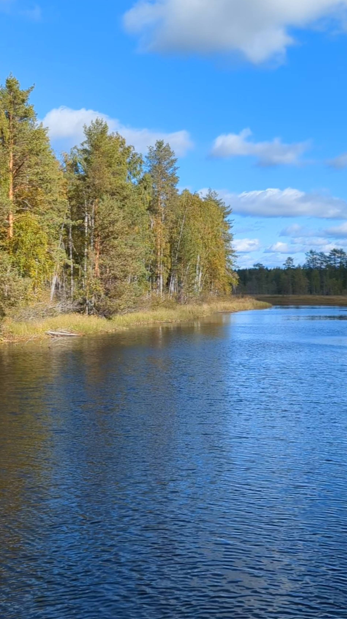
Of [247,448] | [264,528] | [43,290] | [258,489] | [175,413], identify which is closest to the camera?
[264,528]

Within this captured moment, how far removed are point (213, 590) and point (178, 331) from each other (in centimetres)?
4353

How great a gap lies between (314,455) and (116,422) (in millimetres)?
5638

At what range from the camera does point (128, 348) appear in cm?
3756

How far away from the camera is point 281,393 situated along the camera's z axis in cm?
2236

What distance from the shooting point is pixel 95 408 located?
64.1ft

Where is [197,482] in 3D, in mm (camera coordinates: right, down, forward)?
(467, 3290, 12482)

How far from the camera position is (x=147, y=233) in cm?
6774

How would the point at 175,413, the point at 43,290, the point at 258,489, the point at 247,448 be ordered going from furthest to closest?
the point at 43,290, the point at 175,413, the point at 247,448, the point at 258,489

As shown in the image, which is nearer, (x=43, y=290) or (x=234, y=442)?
(x=234, y=442)

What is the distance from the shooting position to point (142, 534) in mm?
9882

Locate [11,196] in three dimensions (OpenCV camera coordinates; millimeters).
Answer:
(-10463, -7261, 42473)

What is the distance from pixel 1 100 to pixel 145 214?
26082 mm

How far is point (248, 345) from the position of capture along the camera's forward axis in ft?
130

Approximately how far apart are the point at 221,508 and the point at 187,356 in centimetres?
2236

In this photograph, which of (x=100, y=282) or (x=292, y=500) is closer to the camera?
(x=292, y=500)

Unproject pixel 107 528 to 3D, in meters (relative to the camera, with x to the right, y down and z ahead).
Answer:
(-1.01, 3.39, 10.18)

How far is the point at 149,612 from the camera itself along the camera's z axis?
7582 mm

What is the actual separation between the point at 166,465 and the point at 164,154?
63.5m

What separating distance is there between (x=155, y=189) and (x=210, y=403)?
57.3 metres

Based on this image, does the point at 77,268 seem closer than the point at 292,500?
No

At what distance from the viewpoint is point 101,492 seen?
11898 millimetres

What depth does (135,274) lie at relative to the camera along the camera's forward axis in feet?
192
